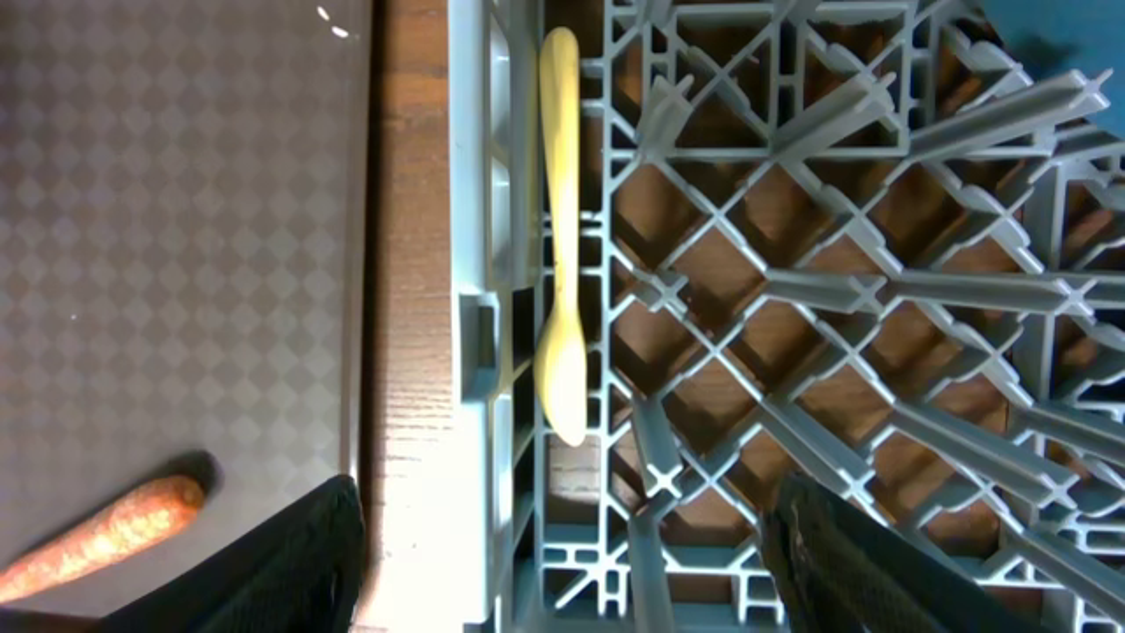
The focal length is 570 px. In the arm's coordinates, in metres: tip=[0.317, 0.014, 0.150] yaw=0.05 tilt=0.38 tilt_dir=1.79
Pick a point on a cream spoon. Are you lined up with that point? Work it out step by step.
Cream spoon: at (561, 264)
Spot straight below the gripper: (580, 388)
Offset right in the picture ≈ -0.008 m
Offset up in the picture ≈ 0.046 m
Picture right, in the arm's axes = (cos(yaw), sin(yaw)) = (cos(0.05), sin(0.05)) = (0.999, 0.050)
Picture up, in the arm's axes = (-sin(yaw), cos(yaw)) = (-0.050, 0.999)
Move = offset right × picture right + offset up × picture up = -0.008 × (0.999, 0.050) + 0.046 × (-0.050, 0.999) = (-0.010, 0.046) m
New position = tip + move = (0.317, 0.014) + (-0.010, 0.046) = (0.307, 0.060) m
Length of the move = √((-0.010)² + 0.046²) = 0.047 m
Lined up (within 0.02 m)? 0.047 ≥ 0.02, so no
